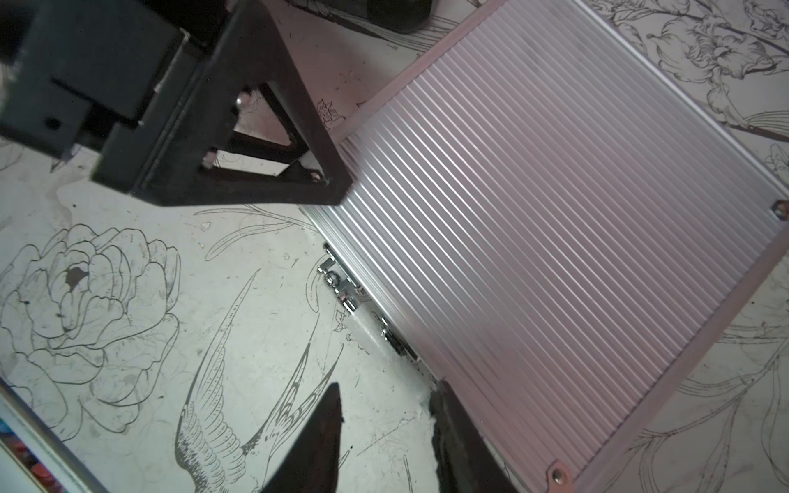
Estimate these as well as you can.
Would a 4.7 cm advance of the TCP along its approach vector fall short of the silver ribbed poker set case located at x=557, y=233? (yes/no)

Yes

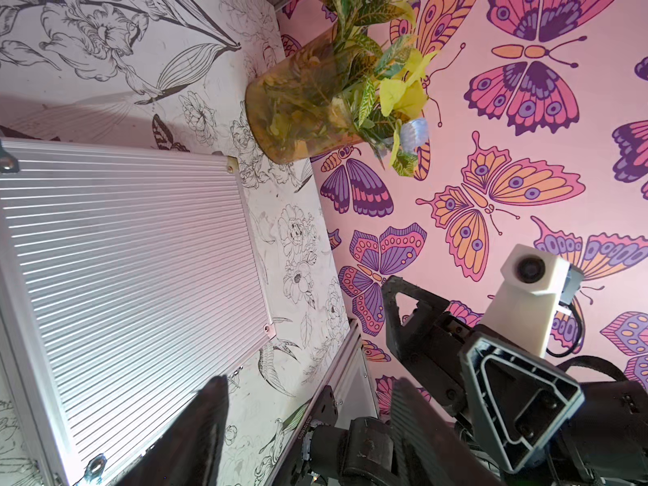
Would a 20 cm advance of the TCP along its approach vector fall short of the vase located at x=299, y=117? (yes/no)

Yes

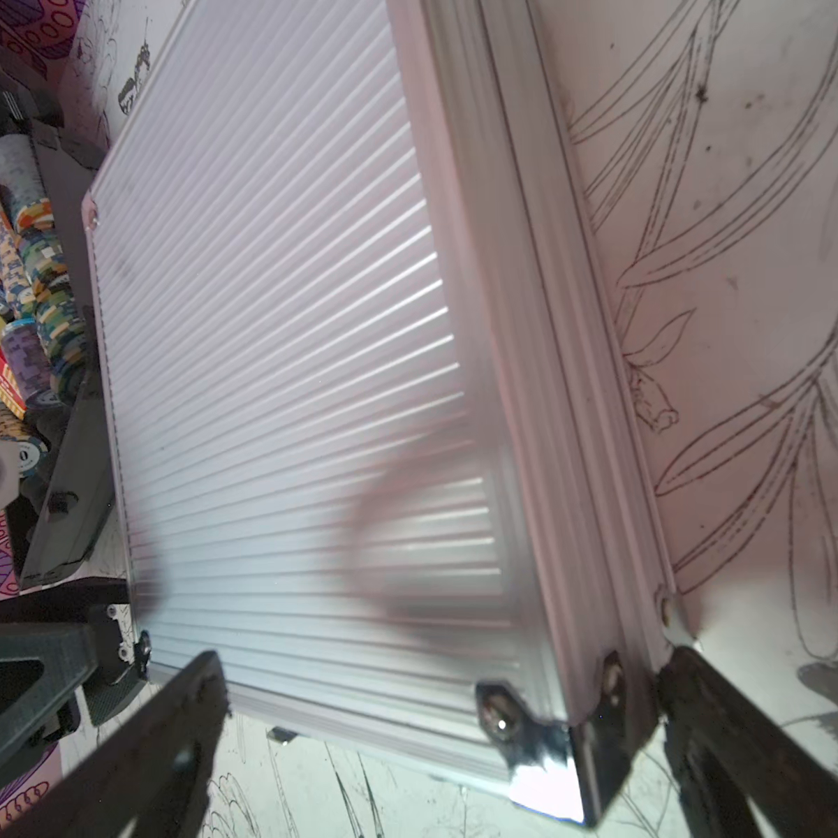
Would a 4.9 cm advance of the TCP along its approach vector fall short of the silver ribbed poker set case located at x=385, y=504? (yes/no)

No

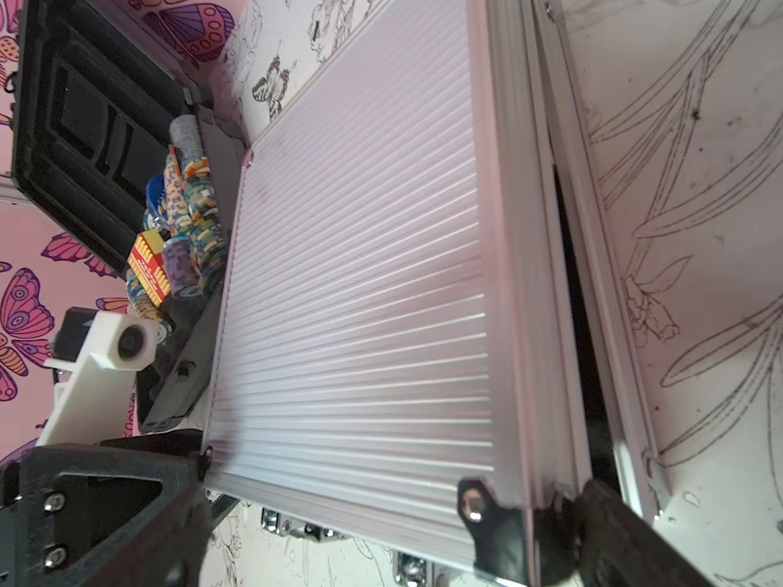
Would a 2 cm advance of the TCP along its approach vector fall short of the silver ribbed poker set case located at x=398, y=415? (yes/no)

Yes

